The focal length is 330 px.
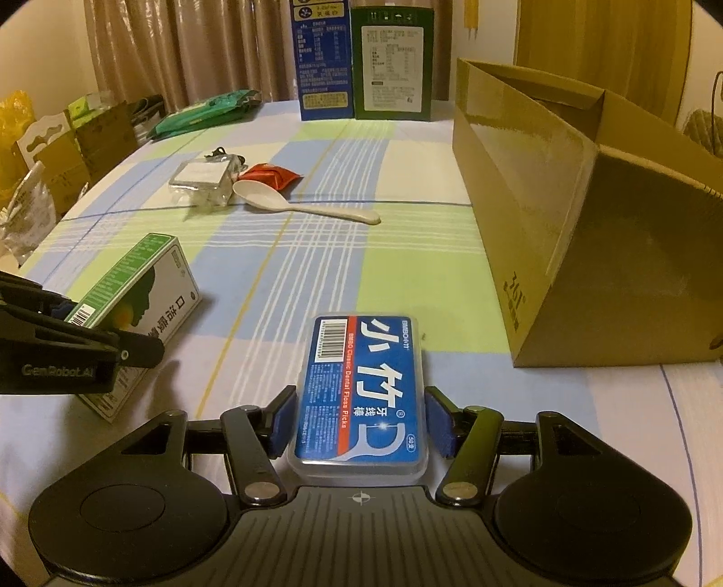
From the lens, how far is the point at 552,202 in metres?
0.128

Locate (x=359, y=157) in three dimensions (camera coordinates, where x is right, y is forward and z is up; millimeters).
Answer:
(-2, 388, 192)

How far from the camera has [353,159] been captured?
1.260 ft

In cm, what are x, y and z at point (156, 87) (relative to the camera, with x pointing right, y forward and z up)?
(-103.5, 119.6, 114.2)

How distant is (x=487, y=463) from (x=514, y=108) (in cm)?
18.7

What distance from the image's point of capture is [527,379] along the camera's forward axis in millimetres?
176

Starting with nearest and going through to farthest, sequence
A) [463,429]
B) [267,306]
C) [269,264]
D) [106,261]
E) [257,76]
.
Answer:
[463,429]
[267,306]
[269,264]
[106,261]
[257,76]

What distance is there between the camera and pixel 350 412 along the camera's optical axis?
0.119 meters

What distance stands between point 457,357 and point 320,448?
0.359 feet

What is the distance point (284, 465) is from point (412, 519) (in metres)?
0.099

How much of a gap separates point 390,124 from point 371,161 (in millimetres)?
156

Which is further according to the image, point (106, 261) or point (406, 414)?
point (106, 261)

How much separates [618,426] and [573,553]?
16.4cm

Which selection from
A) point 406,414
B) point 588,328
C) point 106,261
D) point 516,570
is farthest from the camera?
point 106,261

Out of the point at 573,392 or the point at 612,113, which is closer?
the point at 573,392

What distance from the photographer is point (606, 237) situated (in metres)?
0.110

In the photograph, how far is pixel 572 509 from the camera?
0.045 m

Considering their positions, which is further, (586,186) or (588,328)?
(588,328)

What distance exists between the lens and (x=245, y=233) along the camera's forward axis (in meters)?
0.289

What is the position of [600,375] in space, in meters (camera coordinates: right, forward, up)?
(0.150, 0.171, -0.039)

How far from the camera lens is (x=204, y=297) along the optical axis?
233 millimetres

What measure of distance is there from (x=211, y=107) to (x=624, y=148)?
67.8 cm

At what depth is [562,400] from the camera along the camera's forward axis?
6.46 inches
